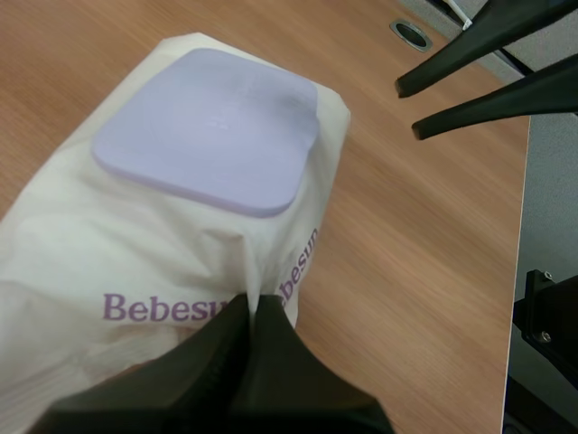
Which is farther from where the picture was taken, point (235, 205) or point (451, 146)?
point (451, 146)

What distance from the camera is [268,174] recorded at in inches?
5.13

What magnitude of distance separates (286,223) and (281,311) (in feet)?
0.113

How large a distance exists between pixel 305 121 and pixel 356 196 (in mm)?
141

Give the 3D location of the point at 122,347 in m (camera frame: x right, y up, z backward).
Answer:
(-0.059, -0.045, -0.119)

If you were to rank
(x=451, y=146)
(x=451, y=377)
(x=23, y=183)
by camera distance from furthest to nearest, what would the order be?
(x=451, y=146), (x=451, y=377), (x=23, y=183)

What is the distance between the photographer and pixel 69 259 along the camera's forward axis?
0.359ft

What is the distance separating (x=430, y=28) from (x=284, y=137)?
0.584 metres

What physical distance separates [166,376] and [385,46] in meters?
0.506

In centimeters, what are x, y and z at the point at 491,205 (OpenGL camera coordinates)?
(20.6, 1.1, -36.5)

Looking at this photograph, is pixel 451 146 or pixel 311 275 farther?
pixel 451 146

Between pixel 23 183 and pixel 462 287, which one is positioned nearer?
pixel 23 183

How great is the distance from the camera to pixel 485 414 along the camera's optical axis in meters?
0.226

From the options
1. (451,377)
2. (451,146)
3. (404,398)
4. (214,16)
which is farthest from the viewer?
(451,146)

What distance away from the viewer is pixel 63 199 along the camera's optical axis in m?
0.116

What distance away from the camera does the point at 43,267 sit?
4.22 inches

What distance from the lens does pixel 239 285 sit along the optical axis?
12.2 centimetres

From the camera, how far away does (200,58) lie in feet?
0.559

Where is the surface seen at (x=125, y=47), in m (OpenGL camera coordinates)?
(-0.131, 0.130, -0.268)

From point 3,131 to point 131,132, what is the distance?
0.413 ft

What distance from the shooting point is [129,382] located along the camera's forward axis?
0.061 meters

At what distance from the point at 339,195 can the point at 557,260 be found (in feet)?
2.723

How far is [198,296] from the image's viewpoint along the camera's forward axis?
0.121 metres
